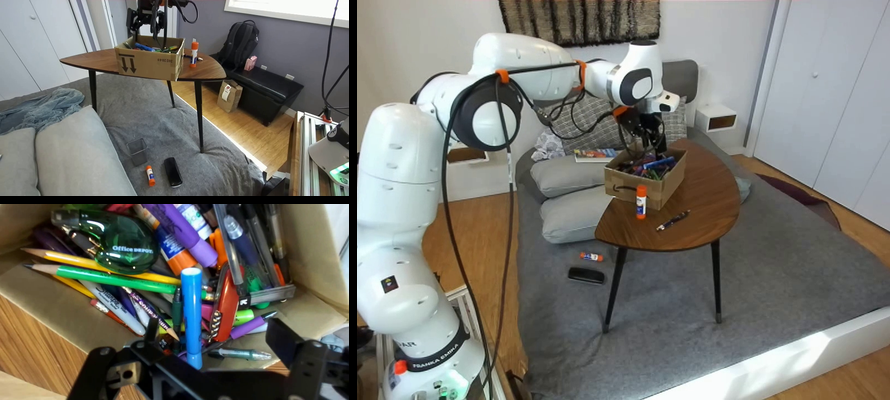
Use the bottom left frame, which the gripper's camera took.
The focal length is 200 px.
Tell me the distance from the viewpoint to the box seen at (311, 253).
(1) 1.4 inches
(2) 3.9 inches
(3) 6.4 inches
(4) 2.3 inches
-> 3
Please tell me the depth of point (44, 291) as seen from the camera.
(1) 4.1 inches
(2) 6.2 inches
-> 2
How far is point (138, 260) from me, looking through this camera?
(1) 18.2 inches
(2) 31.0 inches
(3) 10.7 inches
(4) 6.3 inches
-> 4
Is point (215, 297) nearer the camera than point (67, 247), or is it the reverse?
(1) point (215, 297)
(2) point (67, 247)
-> 2
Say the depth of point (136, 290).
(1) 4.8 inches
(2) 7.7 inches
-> 2
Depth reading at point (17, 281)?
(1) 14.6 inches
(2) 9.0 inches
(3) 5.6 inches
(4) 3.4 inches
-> 3
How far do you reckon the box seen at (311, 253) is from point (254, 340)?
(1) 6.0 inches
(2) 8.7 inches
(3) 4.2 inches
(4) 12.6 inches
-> 3
